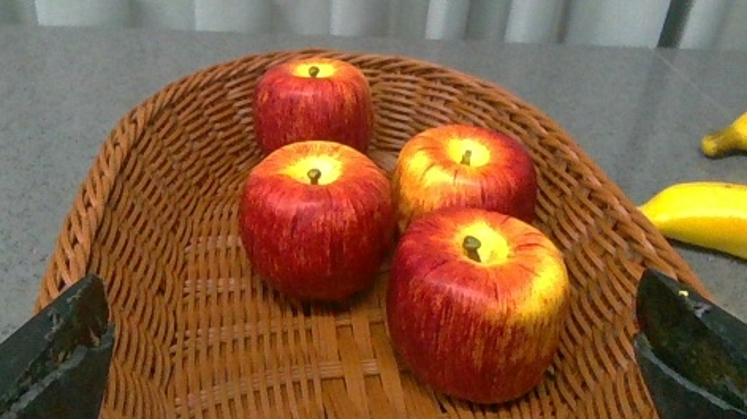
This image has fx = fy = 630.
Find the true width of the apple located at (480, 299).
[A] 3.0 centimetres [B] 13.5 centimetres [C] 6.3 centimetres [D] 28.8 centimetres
C
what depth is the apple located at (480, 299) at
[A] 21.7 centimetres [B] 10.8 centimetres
A
